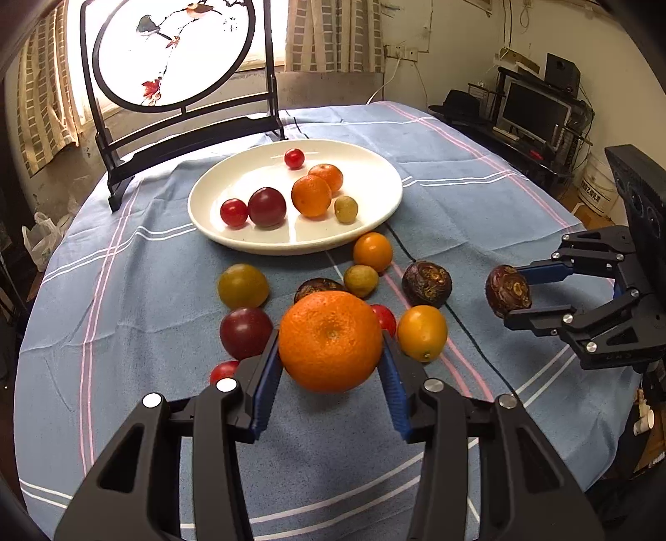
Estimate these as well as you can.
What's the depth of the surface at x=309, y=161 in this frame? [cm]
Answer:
Approx. 36.5cm.
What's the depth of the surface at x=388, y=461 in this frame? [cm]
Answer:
Approx. 12.3cm.
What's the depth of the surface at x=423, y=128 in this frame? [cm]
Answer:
Approx. 51.5cm.
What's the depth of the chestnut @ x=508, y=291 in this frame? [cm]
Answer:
Approx. 14.6cm.
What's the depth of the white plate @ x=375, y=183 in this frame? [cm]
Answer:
Approx. 31.1cm.
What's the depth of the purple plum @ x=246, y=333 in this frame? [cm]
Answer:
Approx. 15.4cm.
